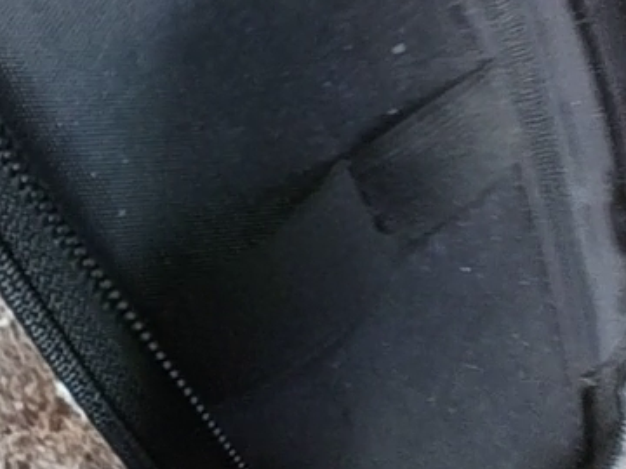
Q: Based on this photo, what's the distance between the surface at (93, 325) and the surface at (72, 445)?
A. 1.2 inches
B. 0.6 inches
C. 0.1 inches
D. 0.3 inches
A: A
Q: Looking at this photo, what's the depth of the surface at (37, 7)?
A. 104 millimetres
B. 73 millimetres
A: B
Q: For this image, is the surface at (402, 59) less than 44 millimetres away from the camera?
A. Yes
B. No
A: B
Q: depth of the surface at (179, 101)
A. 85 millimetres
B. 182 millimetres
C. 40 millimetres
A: A
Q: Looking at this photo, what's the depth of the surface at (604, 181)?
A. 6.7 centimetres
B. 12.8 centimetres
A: B
